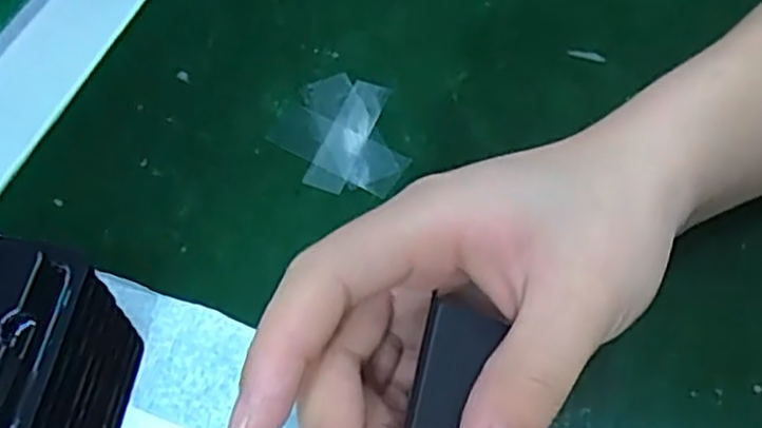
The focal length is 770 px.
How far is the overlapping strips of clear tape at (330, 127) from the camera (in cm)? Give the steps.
Edge pixels: (267, 137), (410, 162)
Real size ≈ 5.8 cm
Size in the image = sqrt((410 - 267)^2 + (162 - 137)^2) = 145 px
Distance from the camera = focal length * real size / size in the image = 770 * 5.8 / 145 = 30.8 cm
